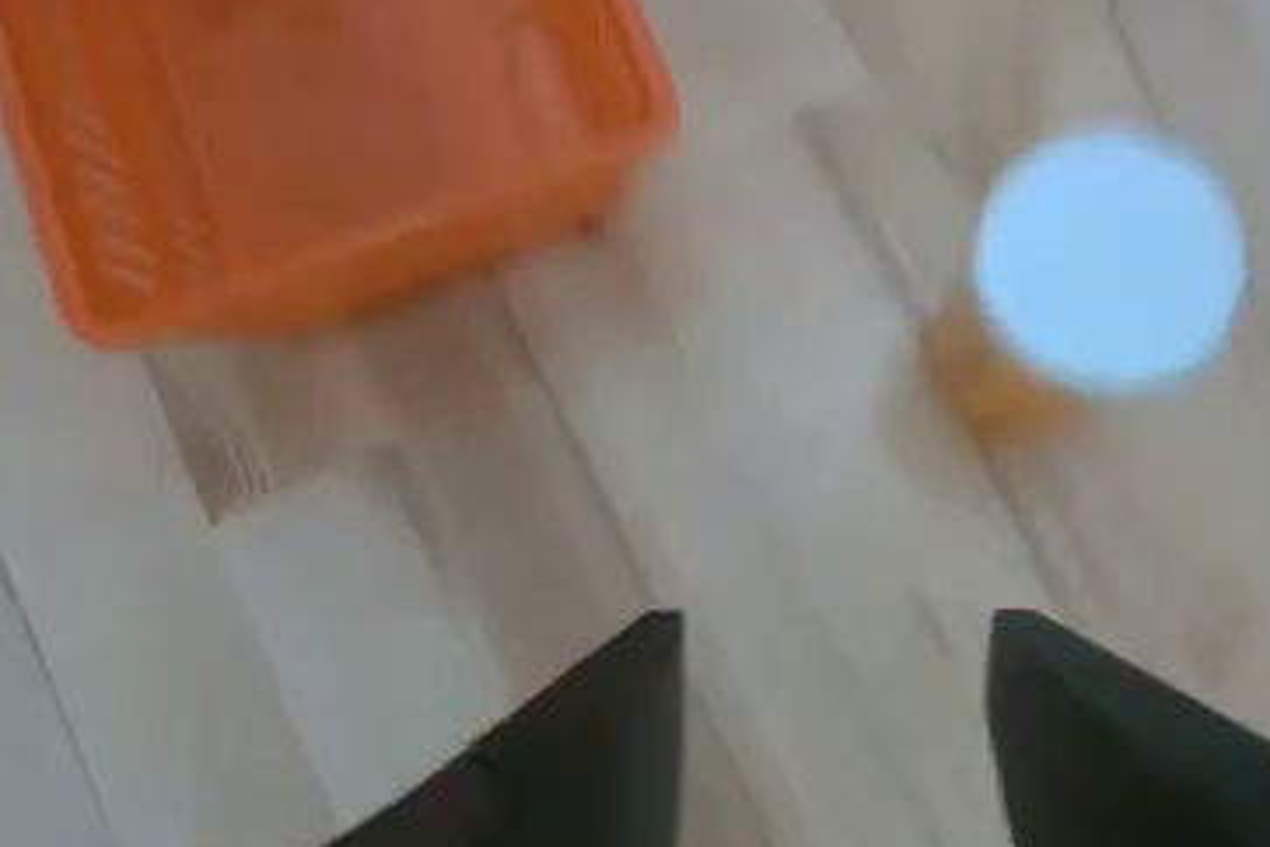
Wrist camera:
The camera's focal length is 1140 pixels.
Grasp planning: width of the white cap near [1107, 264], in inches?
1.7 in
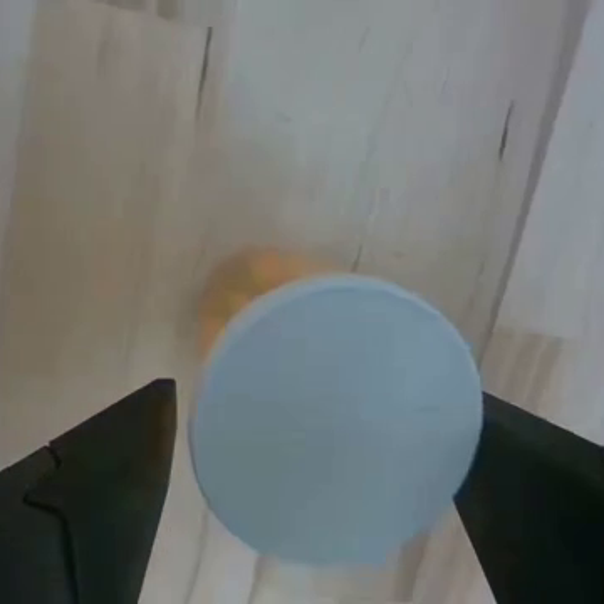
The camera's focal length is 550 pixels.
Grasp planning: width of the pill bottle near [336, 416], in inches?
1.7 in
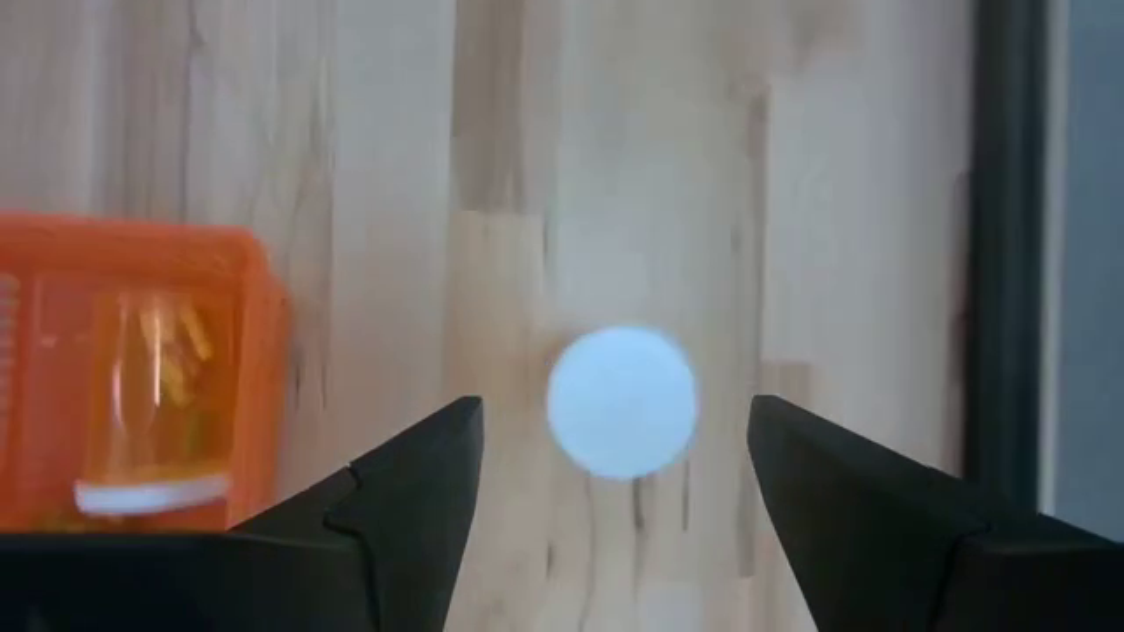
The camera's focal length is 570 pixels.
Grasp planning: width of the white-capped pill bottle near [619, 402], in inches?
1.7 in
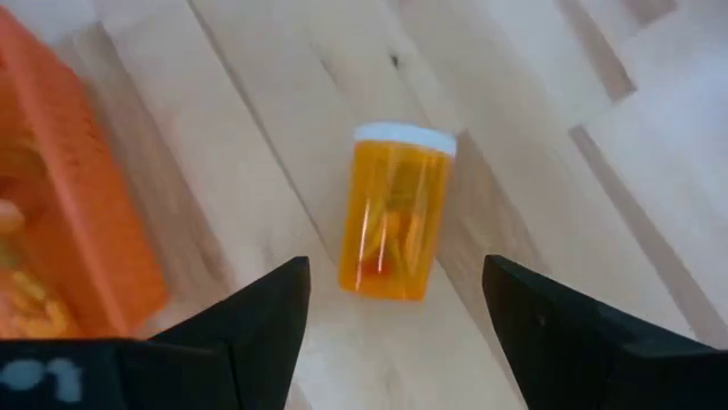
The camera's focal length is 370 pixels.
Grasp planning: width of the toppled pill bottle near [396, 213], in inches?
1.6 in
